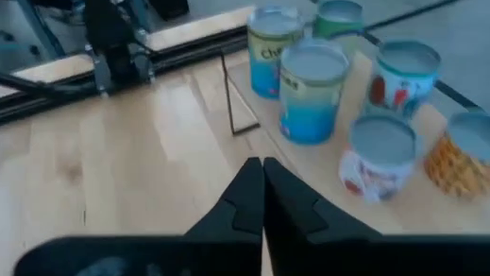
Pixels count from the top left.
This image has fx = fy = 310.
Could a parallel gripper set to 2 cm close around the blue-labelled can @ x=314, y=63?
No.

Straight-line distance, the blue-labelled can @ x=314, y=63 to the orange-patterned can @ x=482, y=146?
Close to 16.7 cm.

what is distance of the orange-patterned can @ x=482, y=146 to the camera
Estimated at 27.3 cm.

